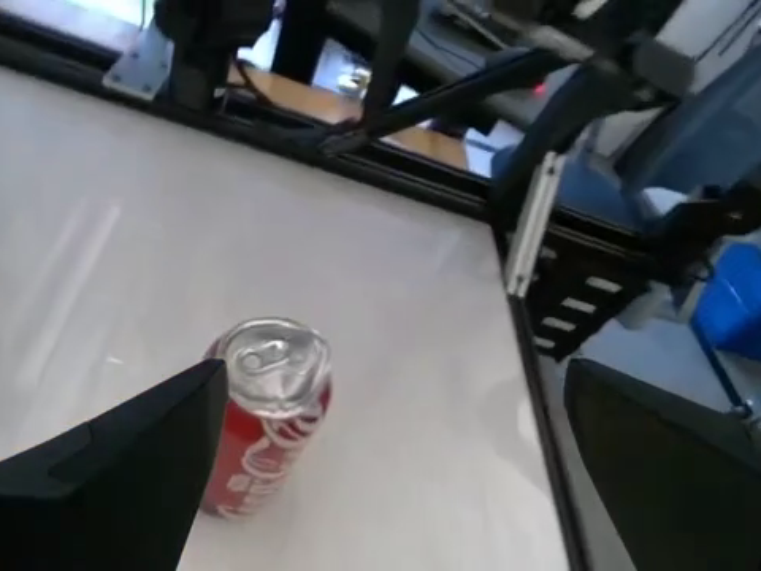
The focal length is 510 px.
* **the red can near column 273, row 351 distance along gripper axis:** 108 millimetres.
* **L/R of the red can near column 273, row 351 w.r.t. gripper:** Left.
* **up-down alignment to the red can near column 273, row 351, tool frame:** 48 millimetres down.
